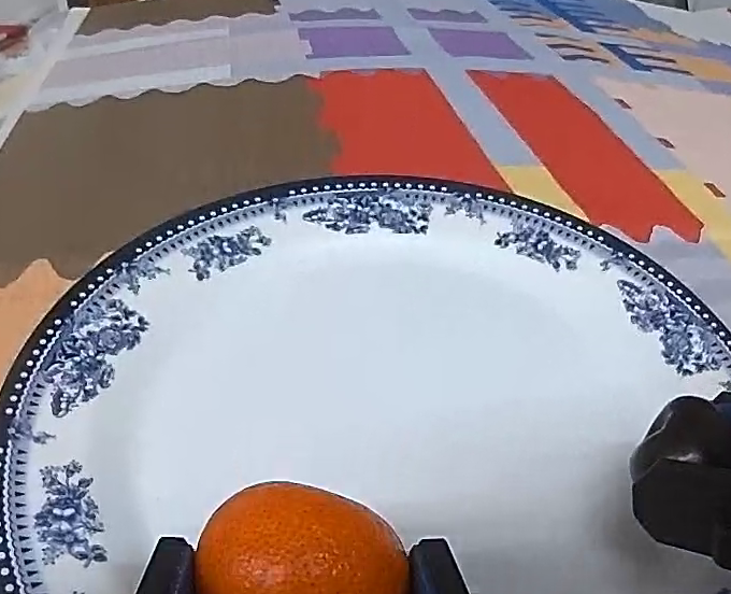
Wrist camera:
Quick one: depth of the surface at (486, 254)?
about 8.8 inches
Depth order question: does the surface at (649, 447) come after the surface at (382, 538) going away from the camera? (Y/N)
Y
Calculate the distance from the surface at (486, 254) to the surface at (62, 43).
about 15.4 inches
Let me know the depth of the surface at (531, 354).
about 7.6 inches
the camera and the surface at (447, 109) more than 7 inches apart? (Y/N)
Y
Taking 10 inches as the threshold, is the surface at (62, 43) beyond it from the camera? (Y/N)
Y
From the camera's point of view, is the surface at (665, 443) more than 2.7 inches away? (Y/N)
Y
